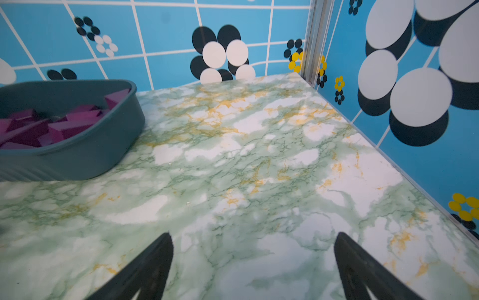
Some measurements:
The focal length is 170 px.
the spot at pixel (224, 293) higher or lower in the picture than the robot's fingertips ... lower
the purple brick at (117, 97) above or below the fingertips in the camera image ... above
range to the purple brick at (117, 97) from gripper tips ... 28.1 cm
